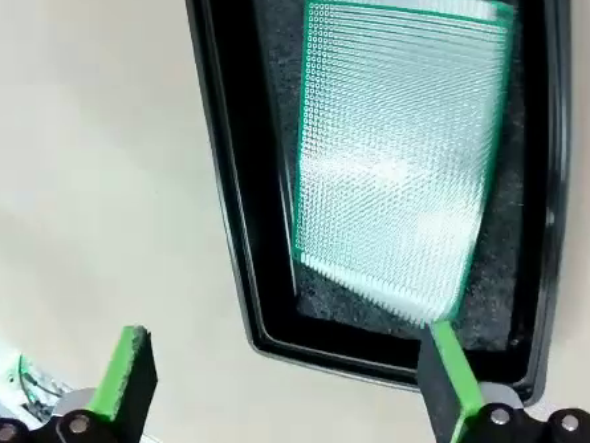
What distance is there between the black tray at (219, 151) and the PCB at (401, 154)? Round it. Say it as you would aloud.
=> seven centimetres
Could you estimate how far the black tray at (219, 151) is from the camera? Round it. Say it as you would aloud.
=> nineteen centimetres
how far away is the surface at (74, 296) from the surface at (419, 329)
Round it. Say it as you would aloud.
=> twenty-nine centimetres
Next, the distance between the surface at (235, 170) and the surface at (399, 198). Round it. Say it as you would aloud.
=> seven centimetres
